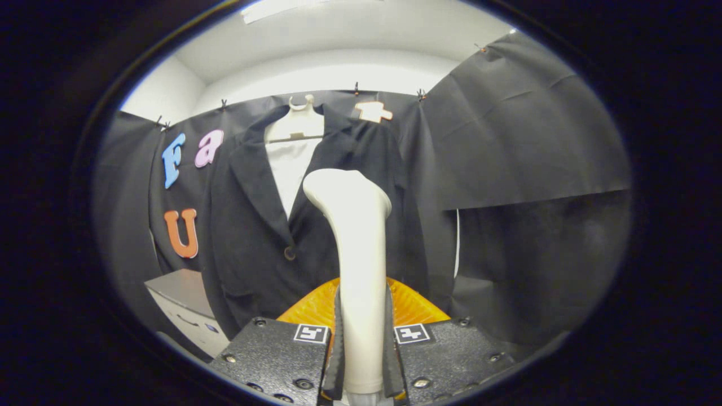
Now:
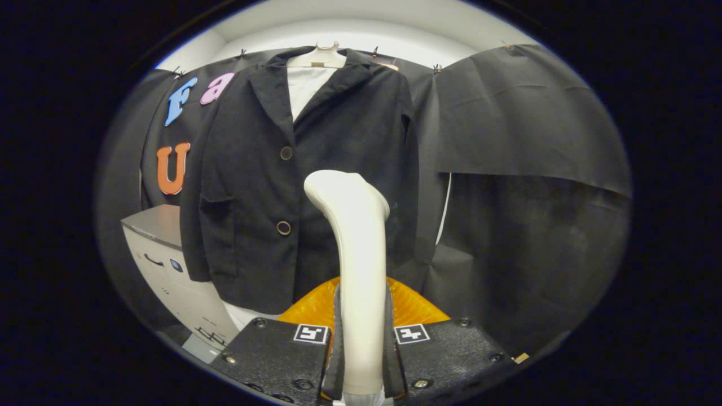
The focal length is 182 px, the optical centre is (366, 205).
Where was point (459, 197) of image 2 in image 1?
[471, 233]
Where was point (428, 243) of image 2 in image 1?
[446, 278]
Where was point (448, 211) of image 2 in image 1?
[461, 245]
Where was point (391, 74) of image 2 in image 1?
[376, 132]
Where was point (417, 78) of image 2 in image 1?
[404, 110]
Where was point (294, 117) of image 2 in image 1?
[288, 214]
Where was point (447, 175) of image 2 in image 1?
[453, 212]
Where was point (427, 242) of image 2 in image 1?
[444, 277]
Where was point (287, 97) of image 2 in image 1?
[274, 189]
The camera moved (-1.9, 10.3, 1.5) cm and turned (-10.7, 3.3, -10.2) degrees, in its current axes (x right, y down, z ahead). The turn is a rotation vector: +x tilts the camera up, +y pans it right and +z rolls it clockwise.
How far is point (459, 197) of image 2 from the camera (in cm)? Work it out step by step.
Same point in image 1: (471, 233)
Lens distortion: too large to triangulate
Depth ≈ 74.6 cm
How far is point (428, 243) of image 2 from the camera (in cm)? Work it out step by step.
Same point in image 1: (446, 278)
Lens distortion: too large to triangulate
Depth ≈ 82.1 cm
